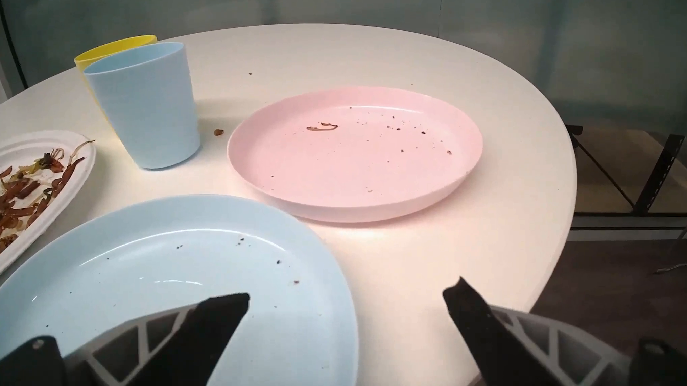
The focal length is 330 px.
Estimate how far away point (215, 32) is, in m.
0.719
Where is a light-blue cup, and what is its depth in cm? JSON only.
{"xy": [142, 85], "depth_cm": 20.3}
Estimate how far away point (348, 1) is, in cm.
76.9
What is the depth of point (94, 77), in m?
0.193
